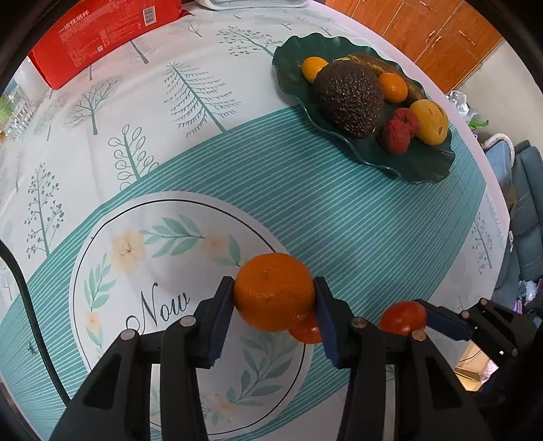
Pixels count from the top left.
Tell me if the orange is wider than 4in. No.
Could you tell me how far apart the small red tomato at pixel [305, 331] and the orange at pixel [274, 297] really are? Approx. 1.5in.
